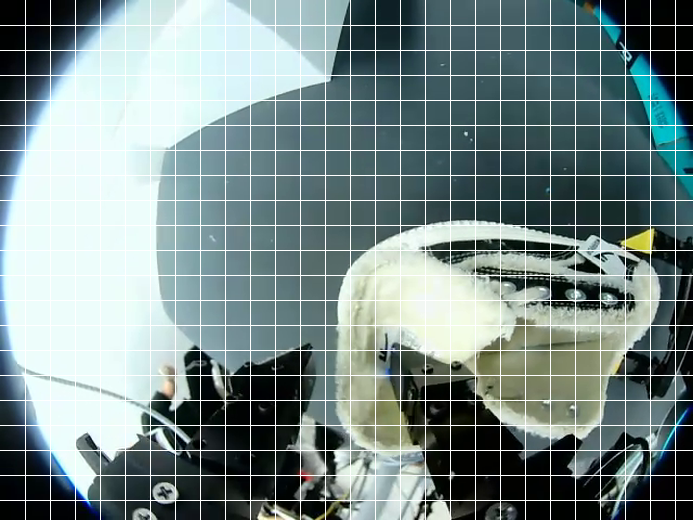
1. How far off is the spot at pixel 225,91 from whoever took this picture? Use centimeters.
16.2 cm
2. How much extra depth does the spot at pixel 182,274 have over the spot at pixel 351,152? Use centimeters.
12.9 cm
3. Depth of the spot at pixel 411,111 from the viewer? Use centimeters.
14.4 cm
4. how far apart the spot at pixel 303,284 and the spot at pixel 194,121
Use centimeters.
29.5 cm
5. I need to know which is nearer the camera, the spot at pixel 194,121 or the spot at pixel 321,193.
the spot at pixel 321,193
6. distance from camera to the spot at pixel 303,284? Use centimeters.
20.5 cm
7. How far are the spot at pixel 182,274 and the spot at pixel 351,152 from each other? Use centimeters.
32.2 cm
